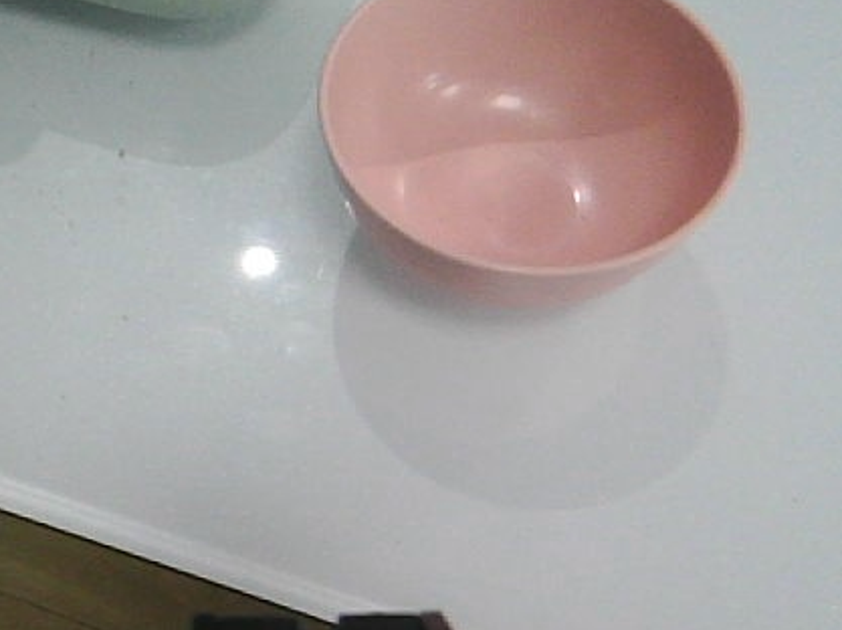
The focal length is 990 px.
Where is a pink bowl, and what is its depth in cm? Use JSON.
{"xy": [534, 120], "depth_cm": 37.0}
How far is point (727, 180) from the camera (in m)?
0.295
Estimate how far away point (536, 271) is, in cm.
28.2
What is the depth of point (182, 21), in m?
0.412
